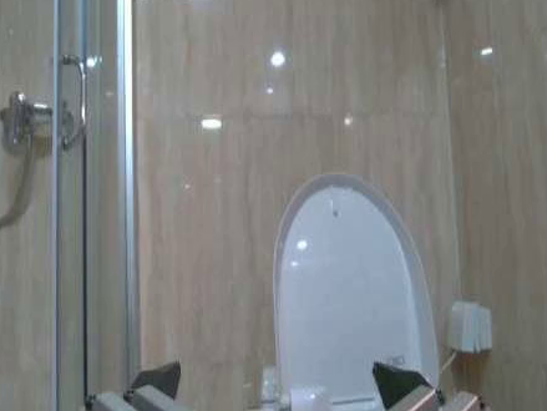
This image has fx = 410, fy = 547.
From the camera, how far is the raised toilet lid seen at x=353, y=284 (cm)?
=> About 105.2 centimetres
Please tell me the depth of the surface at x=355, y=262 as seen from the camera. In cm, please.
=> About 107.0 centimetres
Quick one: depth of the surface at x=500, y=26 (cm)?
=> About 118.6 centimetres
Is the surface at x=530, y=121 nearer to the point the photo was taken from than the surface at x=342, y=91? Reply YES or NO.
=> YES
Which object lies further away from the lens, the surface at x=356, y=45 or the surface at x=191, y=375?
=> The surface at x=356, y=45
